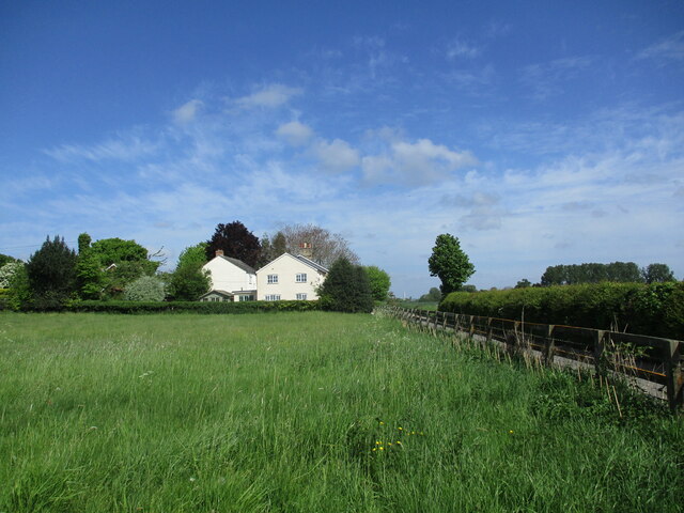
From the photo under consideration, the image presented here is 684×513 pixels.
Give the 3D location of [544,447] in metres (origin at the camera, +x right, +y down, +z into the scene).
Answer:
(1.92, 1.81, 3.66)

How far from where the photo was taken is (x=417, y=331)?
52.4 feet

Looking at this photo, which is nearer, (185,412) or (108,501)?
(108,501)

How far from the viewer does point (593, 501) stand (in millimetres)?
2766

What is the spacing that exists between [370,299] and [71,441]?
42.3 metres

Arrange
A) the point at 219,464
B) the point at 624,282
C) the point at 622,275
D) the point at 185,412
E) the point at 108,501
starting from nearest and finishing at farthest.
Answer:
the point at 108,501, the point at 219,464, the point at 185,412, the point at 624,282, the point at 622,275

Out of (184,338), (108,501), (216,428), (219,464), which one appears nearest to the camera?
(108,501)

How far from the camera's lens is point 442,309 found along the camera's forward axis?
111 ft

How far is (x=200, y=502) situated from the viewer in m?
2.72

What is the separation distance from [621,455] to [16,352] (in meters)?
12.6

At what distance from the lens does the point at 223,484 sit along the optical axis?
2879 millimetres

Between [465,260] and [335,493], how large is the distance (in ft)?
160

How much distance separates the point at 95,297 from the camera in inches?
1754

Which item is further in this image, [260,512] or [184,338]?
[184,338]

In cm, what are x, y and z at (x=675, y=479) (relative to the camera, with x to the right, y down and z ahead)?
(264, 176, 305)

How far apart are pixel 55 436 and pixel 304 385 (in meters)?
2.95

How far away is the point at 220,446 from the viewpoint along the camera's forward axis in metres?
3.54

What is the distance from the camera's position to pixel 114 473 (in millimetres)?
3094

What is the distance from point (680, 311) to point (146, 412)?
10.0 m

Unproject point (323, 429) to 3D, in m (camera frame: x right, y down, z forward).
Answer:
(-0.19, 1.78, 3.97)

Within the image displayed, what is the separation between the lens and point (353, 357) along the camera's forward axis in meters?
8.21

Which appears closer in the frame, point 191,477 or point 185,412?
point 191,477

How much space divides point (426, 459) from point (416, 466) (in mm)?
119
